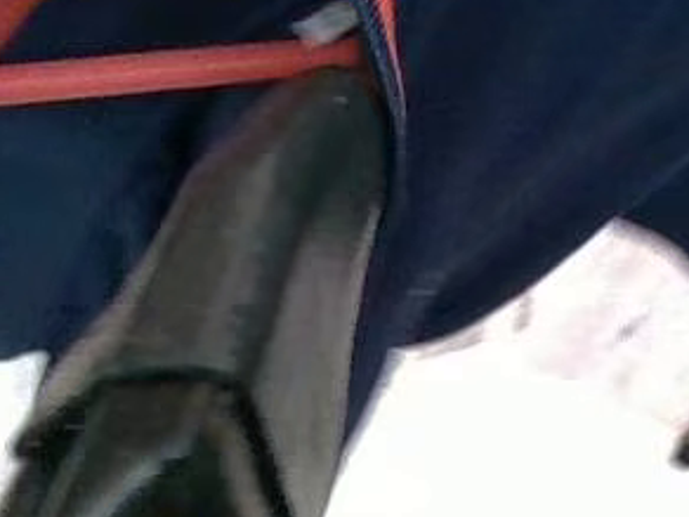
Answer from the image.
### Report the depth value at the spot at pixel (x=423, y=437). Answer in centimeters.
89.9 centimeters

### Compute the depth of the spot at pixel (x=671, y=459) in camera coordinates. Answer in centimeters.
94.4 centimeters

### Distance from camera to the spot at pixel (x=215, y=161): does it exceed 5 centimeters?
yes

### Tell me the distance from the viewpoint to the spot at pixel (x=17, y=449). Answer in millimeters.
74 millimeters

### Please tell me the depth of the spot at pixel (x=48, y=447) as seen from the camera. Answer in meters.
0.073 meters

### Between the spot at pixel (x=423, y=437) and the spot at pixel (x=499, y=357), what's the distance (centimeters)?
11.2 centimeters

